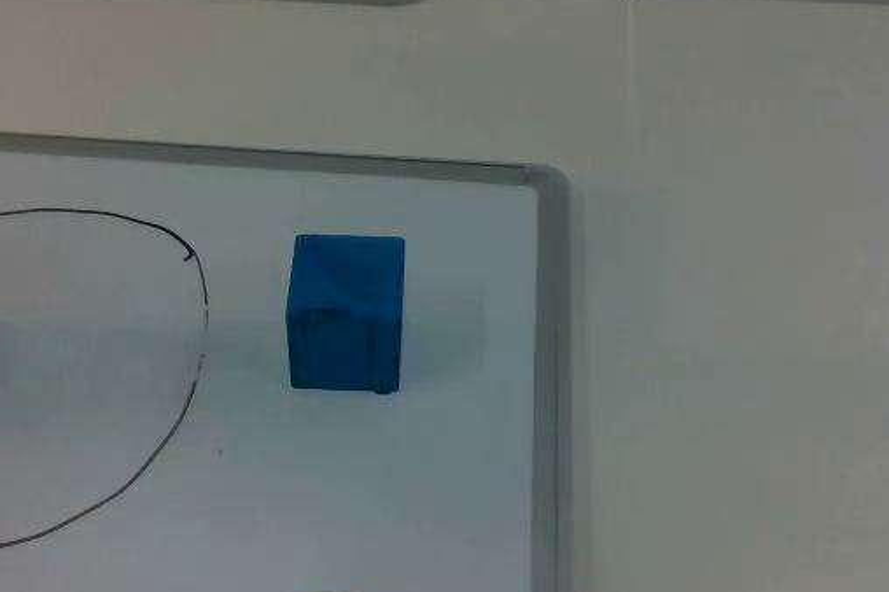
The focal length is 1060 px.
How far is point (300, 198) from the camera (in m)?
0.571
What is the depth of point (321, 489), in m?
0.449
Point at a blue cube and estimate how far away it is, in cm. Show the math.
Pixel: (347, 310)
Opposite edges: (341, 390), (347, 236)
Span in the image = √((347 − 341)² + (390 − 236)²) = 154 px
Physical span ≈ 6.9 cm
Distance from the camera = focal length × physical span / span in the image = 1060 × 6.9 / 154 = 47.5 cm
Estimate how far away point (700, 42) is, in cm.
66.9
